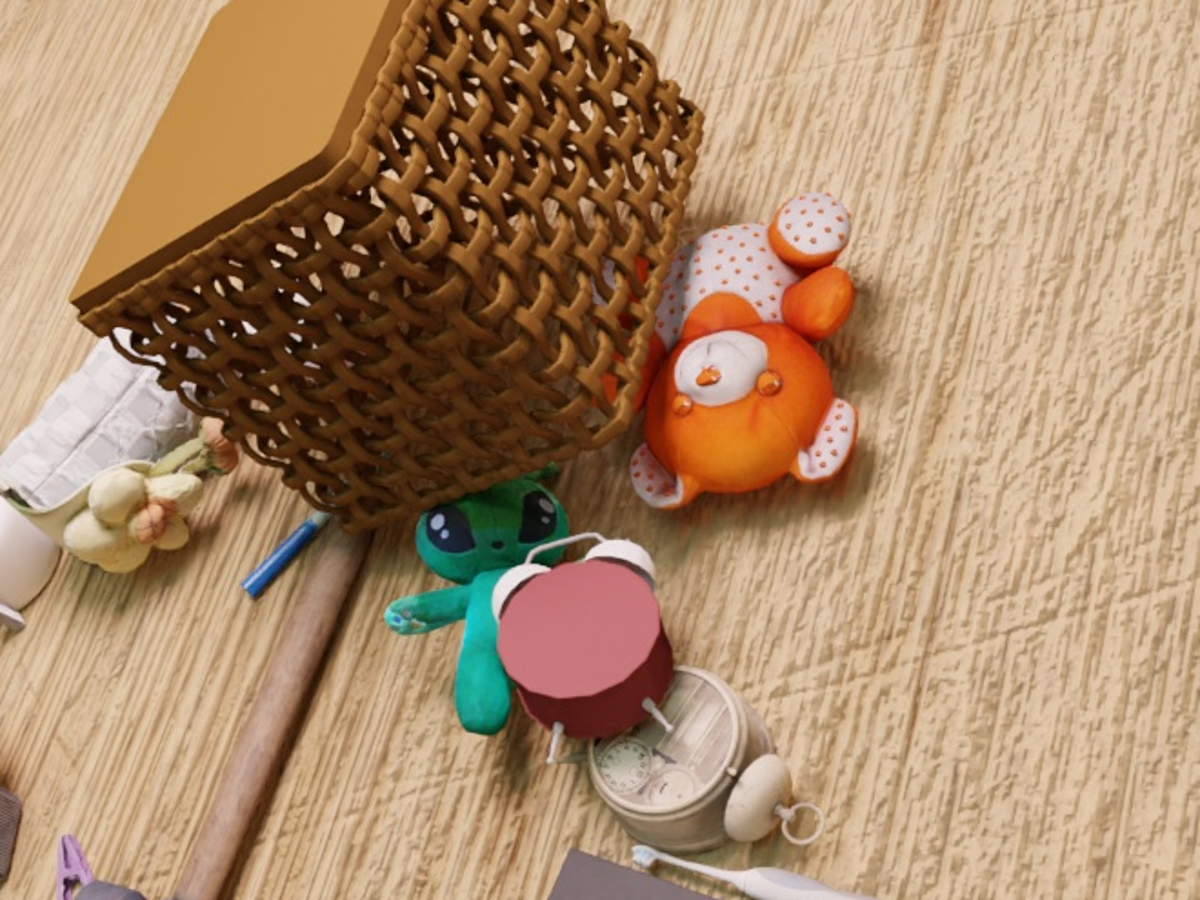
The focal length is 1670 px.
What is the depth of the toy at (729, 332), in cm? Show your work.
Opposite edges: (832, 197), (647, 503)
Real size ≈ 19.9 cm
Apparent size = √((832 − 647)² + (503 − 197)²) = 358 px
Depth = focal length × real size / apparent size = 1670 × 19.9 / 358 = 92.8 cm
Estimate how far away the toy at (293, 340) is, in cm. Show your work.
Opposite edges: (314, 273), (314, 386)
Real size ≈ 7.5 cm
Apparent size = 386 − 273 = 113 px
Depth = focal length × real size / apparent size = 1670 × 7.5 / 113 = 110.8 cm
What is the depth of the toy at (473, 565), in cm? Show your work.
Opposite edges: (554, 464), (468, 732)
Real size ≈ 15.7 cm
Apparent size = √((554 − 468)² + (732 − 464)²) = 281 px
Depth = focal length × real size / apparent size = 1670 × 15.7 / 281 = 93.3 cm
